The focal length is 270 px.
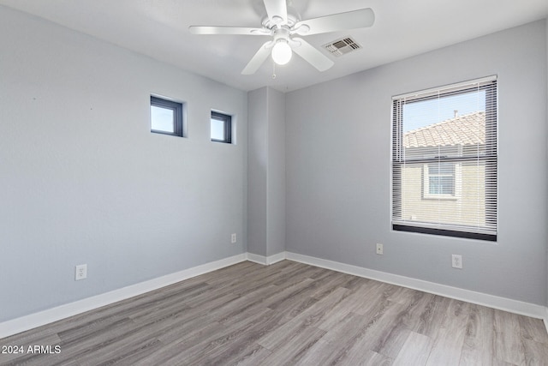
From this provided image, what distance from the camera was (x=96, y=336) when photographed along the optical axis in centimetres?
202

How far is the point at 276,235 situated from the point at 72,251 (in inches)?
93.4

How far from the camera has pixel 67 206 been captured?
7.61ft

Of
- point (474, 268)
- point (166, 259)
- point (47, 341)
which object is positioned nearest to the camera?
point (47, 341)

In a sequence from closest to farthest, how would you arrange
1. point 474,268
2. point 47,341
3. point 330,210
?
point 47,341 < point 474,268 < point 330,210

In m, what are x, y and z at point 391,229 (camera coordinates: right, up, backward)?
(1.34, -0.53, -3.09)

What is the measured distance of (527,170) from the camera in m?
2.32

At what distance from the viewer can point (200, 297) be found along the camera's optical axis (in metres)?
2.70

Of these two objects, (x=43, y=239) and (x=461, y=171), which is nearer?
(x=43, y=239)

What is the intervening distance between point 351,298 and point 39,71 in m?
3.38

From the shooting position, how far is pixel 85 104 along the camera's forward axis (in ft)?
7.95

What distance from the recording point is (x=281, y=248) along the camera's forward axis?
4012 mm

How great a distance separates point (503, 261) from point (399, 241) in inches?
34.8

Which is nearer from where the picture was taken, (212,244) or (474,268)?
(474,268)

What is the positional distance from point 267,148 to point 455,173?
221 cm

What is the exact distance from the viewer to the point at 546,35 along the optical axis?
222cm

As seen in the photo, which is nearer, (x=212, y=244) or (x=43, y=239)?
(x=43, y=239)

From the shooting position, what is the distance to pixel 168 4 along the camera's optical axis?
2.04 m

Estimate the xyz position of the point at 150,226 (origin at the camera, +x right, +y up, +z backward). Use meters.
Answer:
(-1.32, -0.46, -2.89)

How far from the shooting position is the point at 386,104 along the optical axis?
3109 mm

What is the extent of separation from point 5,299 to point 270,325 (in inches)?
78.7

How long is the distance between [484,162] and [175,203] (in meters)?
3.18

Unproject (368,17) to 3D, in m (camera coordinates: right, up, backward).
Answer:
(0.57, 1.00, -1.64)
